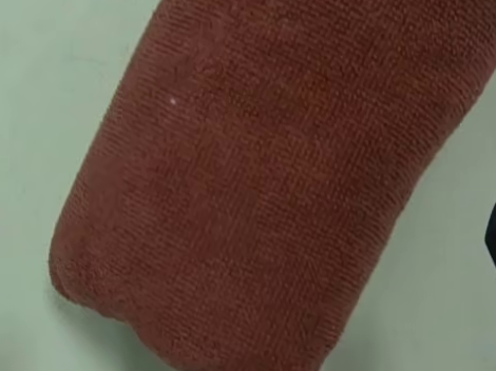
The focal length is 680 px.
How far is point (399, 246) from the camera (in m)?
0.195
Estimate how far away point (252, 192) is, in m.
0.140
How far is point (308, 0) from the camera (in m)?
0.138
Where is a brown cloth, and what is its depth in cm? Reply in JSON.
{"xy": [332, 28], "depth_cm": 13.7}
